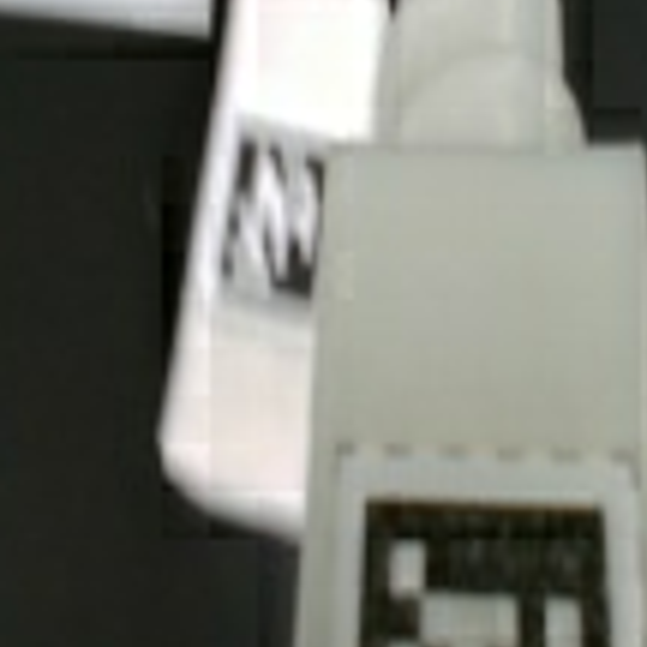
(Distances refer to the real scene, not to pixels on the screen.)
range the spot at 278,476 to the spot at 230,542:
3 cm
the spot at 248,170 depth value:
19 cm
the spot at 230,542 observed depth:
21 cm
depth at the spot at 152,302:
22 cm
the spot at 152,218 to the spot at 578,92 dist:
10 cm
